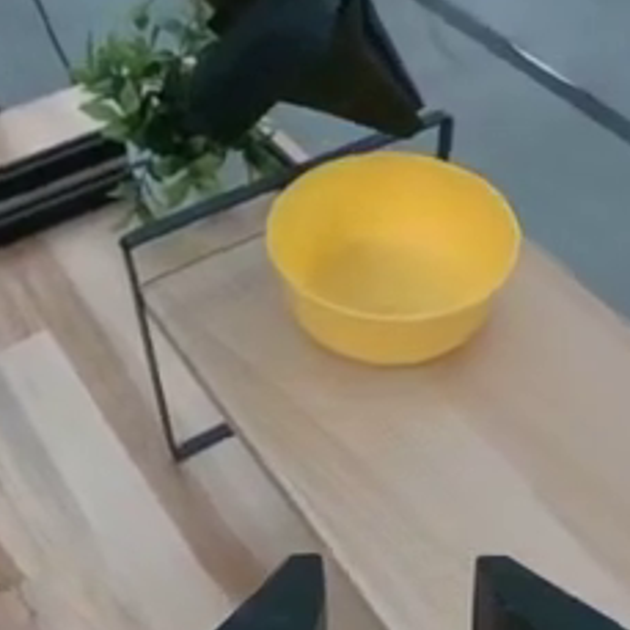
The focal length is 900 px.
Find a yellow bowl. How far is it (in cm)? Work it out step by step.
Pixel: (394, 224)
Edge pixels: (270, 258), (515, 258)
Apparent size = 515 - 270 = 245 px
True size: about 11.5 cm
Depth = focal length * true size / apparent size = 900 * 11.5 / 245 = 42.2 cm
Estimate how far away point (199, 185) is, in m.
0.641
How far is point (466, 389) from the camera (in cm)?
42.5
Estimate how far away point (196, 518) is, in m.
0.557
